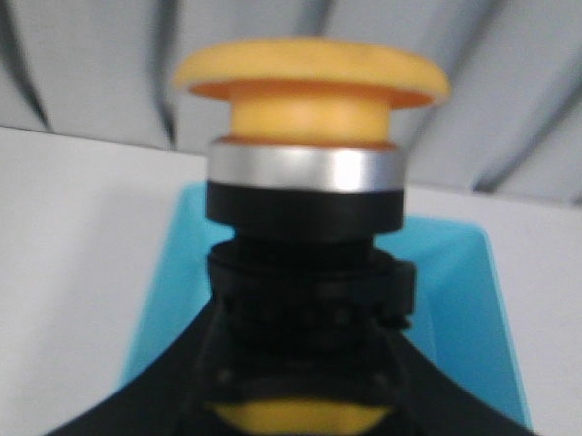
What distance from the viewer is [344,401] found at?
0.215 feet

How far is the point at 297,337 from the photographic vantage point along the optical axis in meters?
0.069

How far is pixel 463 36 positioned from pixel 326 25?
0.108m

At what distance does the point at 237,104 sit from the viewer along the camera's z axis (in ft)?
0.246

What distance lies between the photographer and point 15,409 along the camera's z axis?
348 millimetres

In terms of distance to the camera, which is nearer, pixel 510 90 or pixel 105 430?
pixel 105 430

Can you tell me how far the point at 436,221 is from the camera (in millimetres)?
367

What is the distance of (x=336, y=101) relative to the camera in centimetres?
6.9

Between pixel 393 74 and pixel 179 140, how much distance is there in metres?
0.450

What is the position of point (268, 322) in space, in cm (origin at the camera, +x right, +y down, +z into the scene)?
(-0.3, 1.5, 6.9)

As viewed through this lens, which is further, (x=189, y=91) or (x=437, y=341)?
(x=437, y=341)

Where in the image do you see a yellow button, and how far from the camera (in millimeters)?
(311,132), 70 millimeters

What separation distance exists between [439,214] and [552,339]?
155mm

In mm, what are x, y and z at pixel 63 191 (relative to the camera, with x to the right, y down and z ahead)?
(-217, -26, 467)

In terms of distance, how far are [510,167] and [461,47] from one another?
0.151 m

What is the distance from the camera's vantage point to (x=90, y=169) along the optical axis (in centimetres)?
48.7

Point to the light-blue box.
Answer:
(157,311)

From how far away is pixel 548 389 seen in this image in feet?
1.363

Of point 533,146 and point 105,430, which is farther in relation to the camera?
point 533,146
